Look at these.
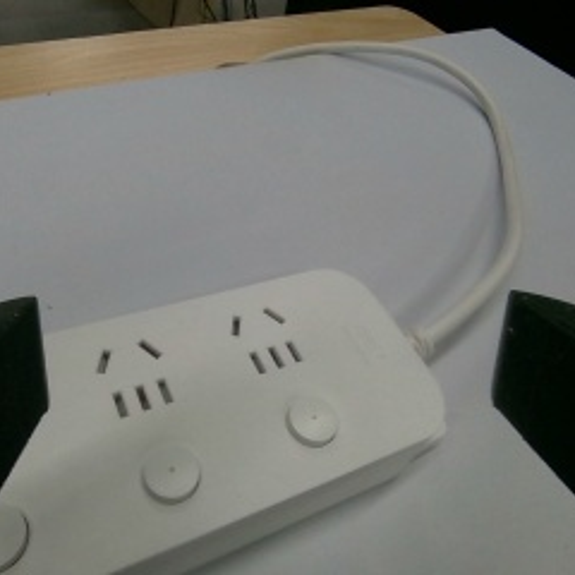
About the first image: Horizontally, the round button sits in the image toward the left.
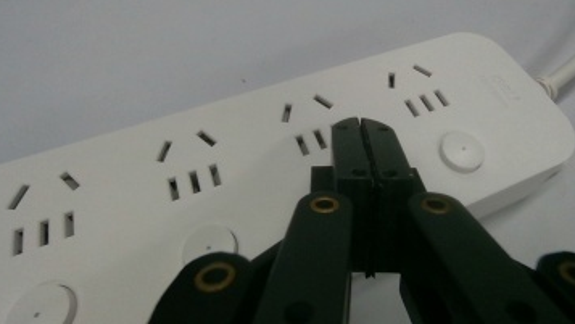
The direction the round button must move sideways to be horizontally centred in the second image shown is left.
